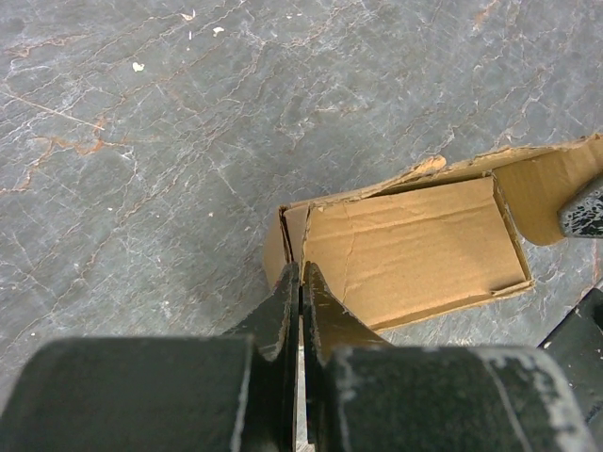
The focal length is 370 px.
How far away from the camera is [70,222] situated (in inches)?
8.90

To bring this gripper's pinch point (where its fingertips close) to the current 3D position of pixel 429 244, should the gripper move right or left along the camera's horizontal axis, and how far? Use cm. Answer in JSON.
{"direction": "right", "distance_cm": 5.9}

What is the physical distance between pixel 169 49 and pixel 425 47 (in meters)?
0.233

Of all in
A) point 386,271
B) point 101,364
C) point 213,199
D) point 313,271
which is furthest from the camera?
point 213,199

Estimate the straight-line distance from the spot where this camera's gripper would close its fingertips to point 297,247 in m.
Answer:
0.012

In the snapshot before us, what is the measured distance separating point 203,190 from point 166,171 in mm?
28

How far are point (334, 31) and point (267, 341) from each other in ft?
1.048

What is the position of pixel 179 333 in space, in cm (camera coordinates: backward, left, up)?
(-22.5, 7.8, -6.6)

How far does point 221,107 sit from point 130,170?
8.1 centimetres

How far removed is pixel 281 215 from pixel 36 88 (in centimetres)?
20.7

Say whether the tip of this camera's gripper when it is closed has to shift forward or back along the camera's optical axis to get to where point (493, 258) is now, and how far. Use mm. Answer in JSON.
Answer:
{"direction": "forward", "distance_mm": 27}

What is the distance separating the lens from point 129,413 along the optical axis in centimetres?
3.0

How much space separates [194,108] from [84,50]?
3.38 inches

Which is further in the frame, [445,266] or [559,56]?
[559,56]

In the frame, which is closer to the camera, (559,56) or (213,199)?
(213,199)

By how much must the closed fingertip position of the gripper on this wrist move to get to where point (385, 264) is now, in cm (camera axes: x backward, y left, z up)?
(-1.6, -3.7, 0.3)

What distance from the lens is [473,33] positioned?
1.232ft

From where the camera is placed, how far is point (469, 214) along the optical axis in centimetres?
17.7

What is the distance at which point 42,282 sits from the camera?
213 mm

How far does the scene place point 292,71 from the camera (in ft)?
0.991

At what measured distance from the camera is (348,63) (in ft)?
1.050

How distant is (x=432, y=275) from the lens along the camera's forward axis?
0.553 feet

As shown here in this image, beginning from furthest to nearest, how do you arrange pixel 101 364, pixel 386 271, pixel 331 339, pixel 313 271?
pixel 386 271 → pixel 313 271 → pixel 331 339 → pixel 101 364

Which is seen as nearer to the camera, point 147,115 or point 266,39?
point 147,115

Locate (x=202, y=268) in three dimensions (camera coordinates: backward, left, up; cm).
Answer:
(-24.0, 6.8, -2.7)

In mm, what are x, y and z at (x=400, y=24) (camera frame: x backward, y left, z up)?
(-351, -89, 193)

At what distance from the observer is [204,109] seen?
272mm
